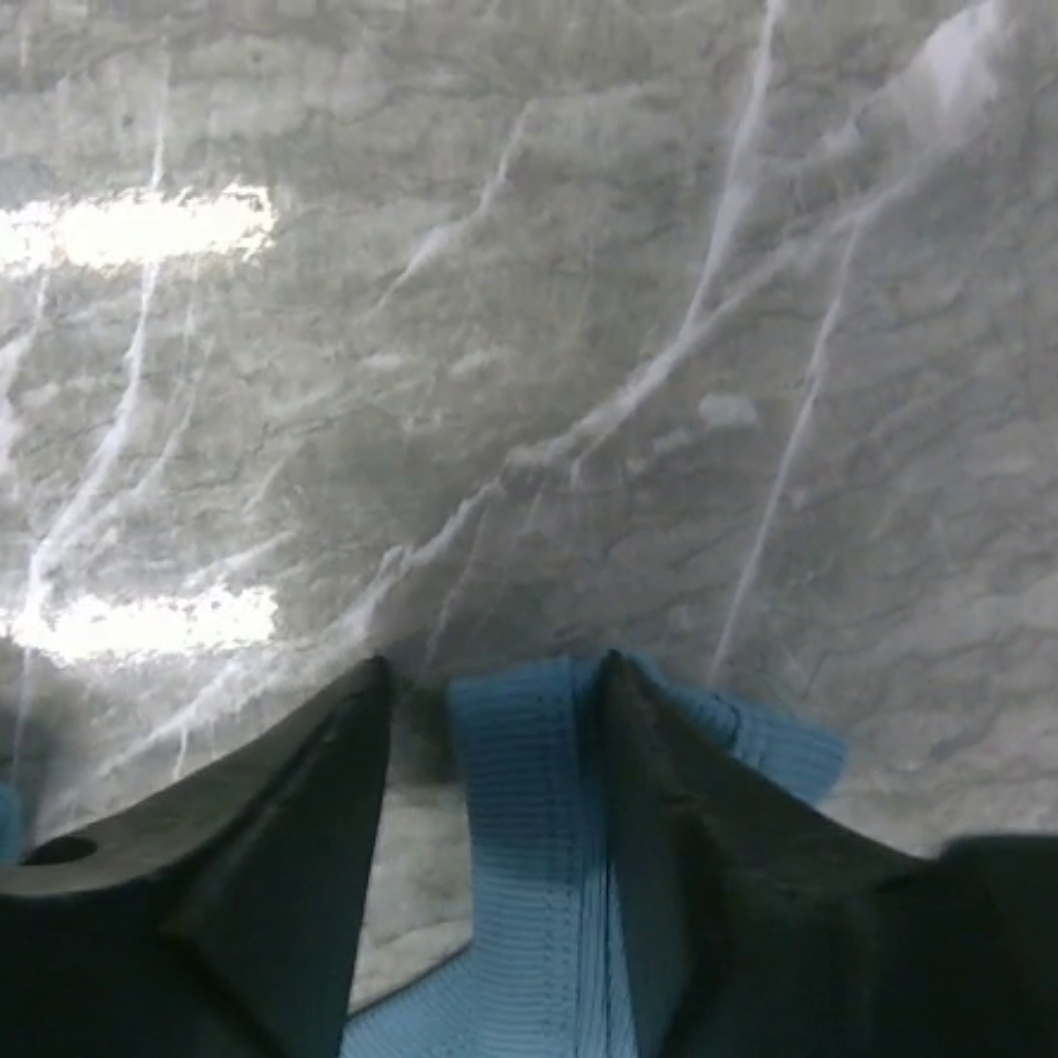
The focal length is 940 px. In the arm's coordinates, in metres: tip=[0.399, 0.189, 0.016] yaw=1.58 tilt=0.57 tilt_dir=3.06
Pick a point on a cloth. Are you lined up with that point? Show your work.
Cloth: at (509, 1047)
Spot straight below the gripper: (491, 682)
Gap right in the picture ~ 0.002 m
Gap up in the picture ~ -0.070 m
Picture right, in the arm's axes = (cos(yaw), sin(yaw)) = (cos(1.58), sin(1.58)) = (-0.009, 1.000)
Picture up, in the arm's axes = (-sin(yaw), cos(yaw)) = (-1.000, -0.009)
Move = gap right * picture right + gap up * picture up = 0.002 * (-0.009, 1.000) + (-0.070) * (-1.000, -0.009) = (0.070, 0.003) m
Target = tip + move = (0.399, 0.189) + (0.070, 0.003) = (0.469, 0.192) m
Length of the move = sqrt(0.070**2 + 0.003**2) = 0.070 m
Lined up (within 0.02 m)? 0.070 >= 0.02, so no
